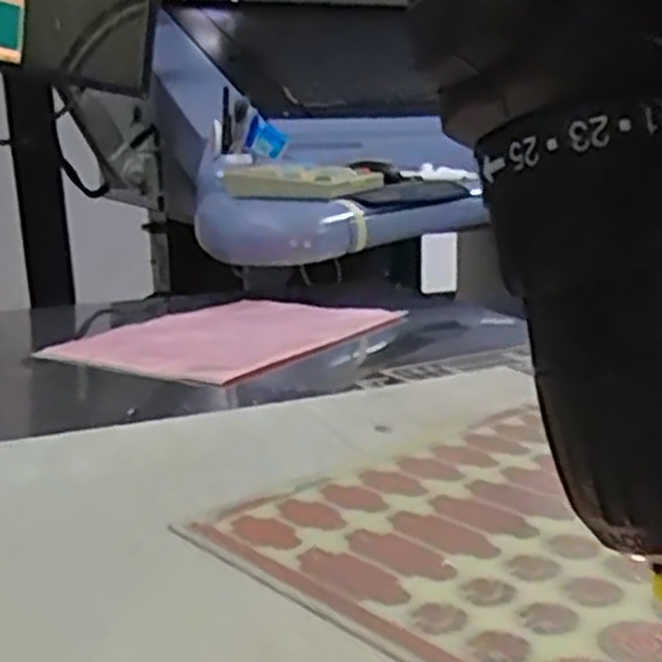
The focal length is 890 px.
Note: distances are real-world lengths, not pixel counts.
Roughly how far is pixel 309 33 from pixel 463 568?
1.881 m

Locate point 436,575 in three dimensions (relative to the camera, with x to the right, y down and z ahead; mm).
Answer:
(24, 57, 204)

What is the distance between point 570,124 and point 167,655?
0.130 metres

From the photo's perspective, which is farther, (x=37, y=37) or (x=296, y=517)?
(x=37, y=37)

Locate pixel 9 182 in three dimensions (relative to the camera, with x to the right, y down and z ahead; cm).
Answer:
(-76.0, -34.9, 210.4)

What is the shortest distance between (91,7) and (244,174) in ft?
1.500

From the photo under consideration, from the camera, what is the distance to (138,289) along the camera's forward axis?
2.422 m

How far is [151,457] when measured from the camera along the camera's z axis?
0.303 metres

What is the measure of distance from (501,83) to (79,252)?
2.165 m

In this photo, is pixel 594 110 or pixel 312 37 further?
pixel 312 37

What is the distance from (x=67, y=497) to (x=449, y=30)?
0.625 feet

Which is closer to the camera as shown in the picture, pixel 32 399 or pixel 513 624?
pixel 513 624

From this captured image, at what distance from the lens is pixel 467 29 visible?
137 millimetres

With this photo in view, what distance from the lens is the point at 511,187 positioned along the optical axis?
0.470 feet

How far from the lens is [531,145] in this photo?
138 mm

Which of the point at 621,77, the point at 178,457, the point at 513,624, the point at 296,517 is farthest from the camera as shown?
the point at 178,457

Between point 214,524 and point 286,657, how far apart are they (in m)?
0.069

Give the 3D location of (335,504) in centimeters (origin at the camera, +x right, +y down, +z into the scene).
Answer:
(0.1, 4.9, 24.8)

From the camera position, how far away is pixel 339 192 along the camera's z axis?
3.699 ft

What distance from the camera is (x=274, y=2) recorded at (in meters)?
2.015

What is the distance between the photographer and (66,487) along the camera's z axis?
0.277 m

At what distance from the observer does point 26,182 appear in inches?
77.68

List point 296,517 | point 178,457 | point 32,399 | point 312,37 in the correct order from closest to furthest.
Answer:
point 296,517 < point 178,457 < point 32,399 < point 312,37
